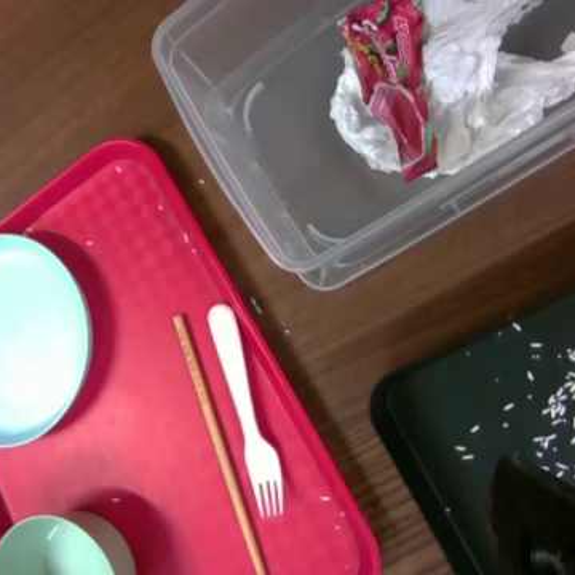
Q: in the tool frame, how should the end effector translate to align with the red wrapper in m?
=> Shift it 0.098 metres right and 0.087 metres up.
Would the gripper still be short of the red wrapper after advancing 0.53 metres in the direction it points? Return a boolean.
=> false
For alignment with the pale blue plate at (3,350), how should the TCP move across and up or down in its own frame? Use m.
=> It's 0.215 metres left and 0.177 metres down.
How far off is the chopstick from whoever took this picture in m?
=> Depth: 0.416 metres.
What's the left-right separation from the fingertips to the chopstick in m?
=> 0.048 metres left, roughly.
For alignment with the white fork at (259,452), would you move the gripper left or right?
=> That's right.
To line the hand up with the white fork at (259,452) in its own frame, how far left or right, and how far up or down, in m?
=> It's 0.014 metres right and 0.202 metres down.
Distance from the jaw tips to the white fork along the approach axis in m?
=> 0.228 metres.
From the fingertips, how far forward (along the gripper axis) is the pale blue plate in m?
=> Around 0.329 metres forward.
